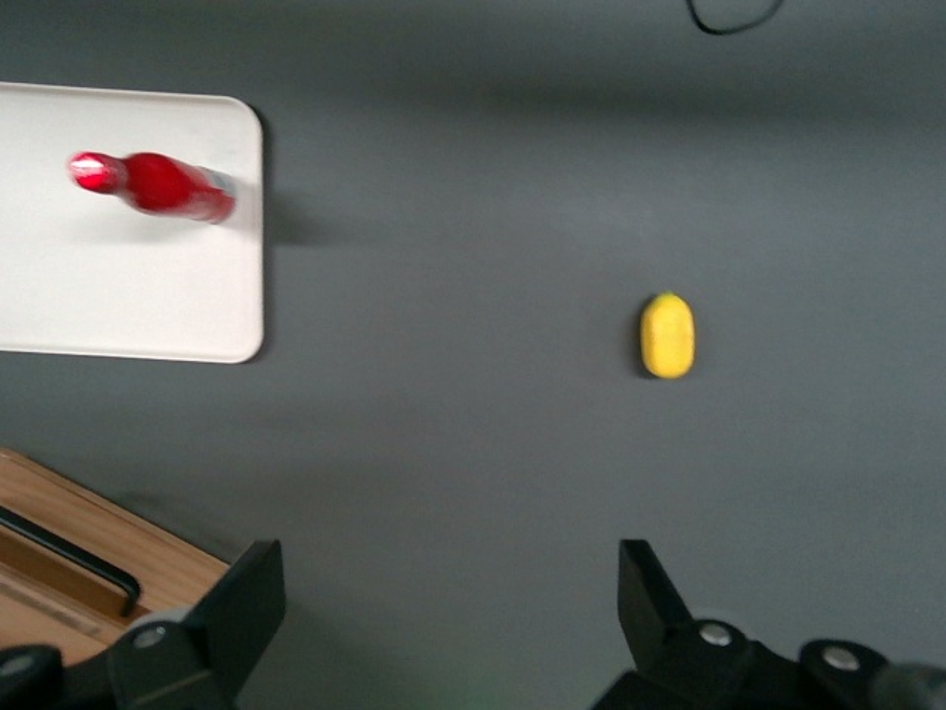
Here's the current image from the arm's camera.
Input: What's the actual width across the bottle located at (155, 184)?
Output: 0.047 metres
